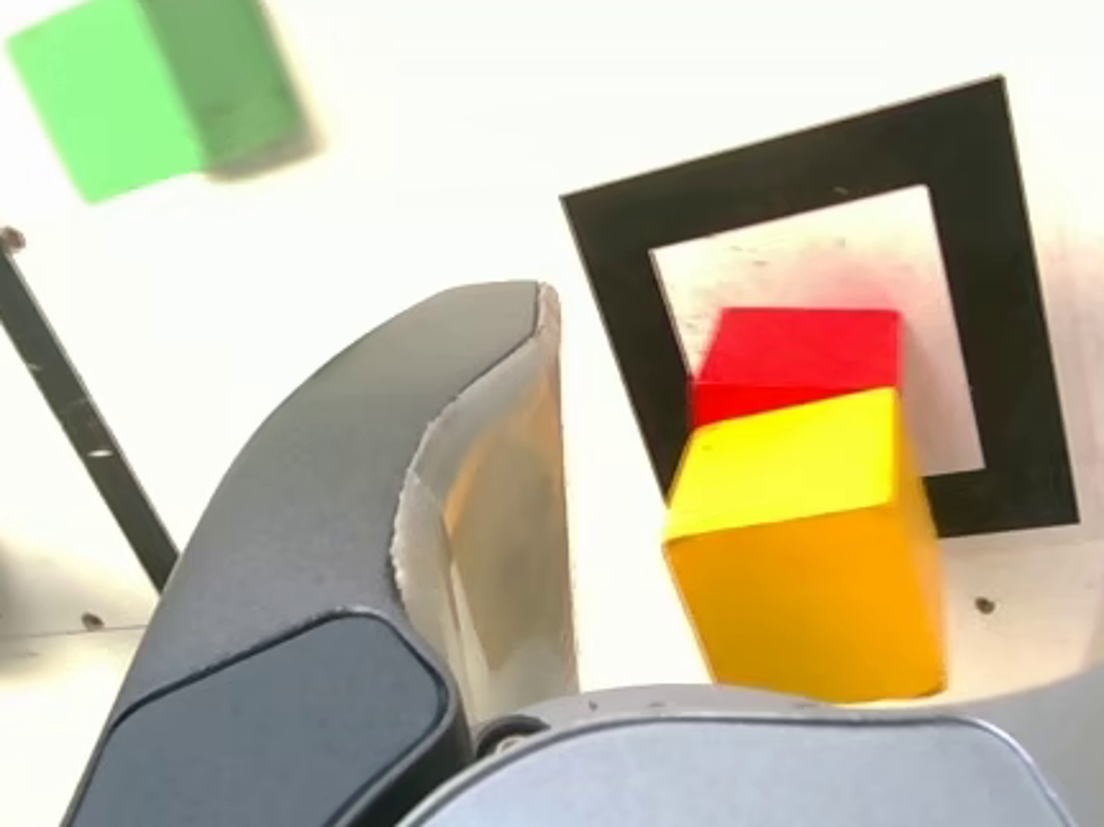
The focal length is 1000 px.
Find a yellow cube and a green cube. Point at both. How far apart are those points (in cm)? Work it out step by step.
Yellow cube: pixel (800, 526), depth ≈ 16.4 cm
Green cube: pixel (157, 78), depth ≈ 20.8 cm
Gap across the image ≈ 15.1 cm
Depth gap = 20.8 − 16.4 = 4.4 cm
Straight-line distance = √(gap across the image² + depth gap²) = √(15.1² + 4.4²) = 15.7 cm
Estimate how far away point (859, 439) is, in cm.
17.6
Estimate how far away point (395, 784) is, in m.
0.063
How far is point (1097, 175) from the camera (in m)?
0.199
